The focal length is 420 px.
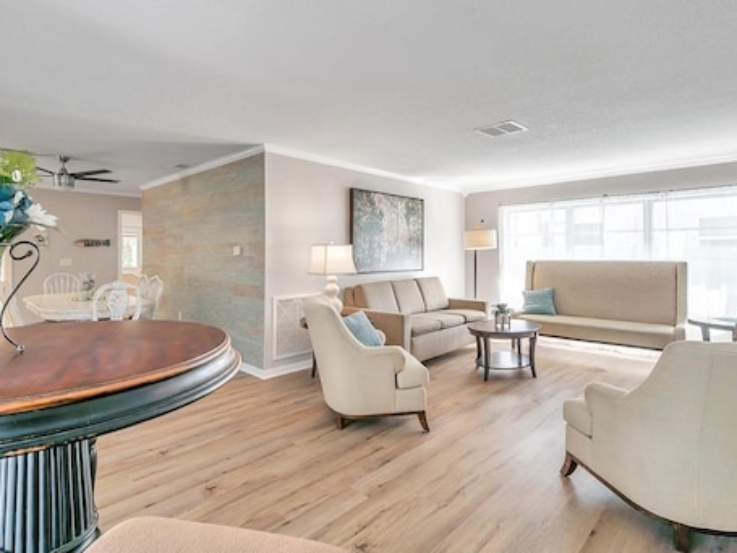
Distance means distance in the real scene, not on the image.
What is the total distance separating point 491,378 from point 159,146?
160 inches

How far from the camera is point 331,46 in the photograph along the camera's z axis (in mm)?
2173

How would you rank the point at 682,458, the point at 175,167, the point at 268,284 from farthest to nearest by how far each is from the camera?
the point at 175,167 > the point at 268,284 > the point at 682,458

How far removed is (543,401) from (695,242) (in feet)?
10.5

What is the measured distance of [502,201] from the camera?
670cm

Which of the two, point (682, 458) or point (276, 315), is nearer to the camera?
point (682, 458)

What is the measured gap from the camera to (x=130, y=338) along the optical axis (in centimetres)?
123

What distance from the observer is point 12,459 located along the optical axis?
1.05 metres

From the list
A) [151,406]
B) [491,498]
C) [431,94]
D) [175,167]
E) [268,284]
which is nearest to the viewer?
[151,406]

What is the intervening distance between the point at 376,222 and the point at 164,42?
3.58 m

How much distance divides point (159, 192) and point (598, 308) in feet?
20.0

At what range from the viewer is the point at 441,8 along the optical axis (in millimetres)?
1877

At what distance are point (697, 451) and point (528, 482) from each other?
0.86 m

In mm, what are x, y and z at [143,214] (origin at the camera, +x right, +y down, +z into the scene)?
(-3486, -963, 6206)

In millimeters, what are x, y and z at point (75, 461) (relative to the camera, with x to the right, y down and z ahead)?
(-815, 508, 1146)

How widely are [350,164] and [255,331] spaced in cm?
227

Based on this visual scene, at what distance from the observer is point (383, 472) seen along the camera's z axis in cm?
247

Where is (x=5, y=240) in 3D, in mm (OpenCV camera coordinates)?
(-943, -94, 1022)

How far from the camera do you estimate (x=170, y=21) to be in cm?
188

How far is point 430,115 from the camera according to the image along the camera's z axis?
3366 millimetres

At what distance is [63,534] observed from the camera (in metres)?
1.10

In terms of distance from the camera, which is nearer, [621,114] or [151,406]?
[151,406]

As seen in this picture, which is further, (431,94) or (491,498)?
(431,94)
